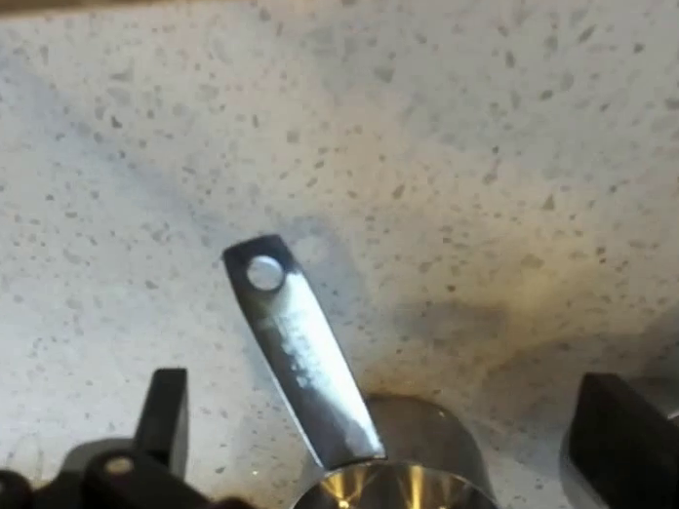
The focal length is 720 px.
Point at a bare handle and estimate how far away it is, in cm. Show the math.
Pixel: (272, 289)
Endpoints: (249, 241), (354, 461)
Apparent size = √((354 − 249)² + (461 − 241)²) = 244 px
Real size ≈ 6.6 cm
Distance from the camera = focal length × real size / apparent size = 720 × 6.6 / 244 = 19.5 cm
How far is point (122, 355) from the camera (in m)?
0.224
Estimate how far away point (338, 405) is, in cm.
18.9
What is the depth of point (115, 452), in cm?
11.7
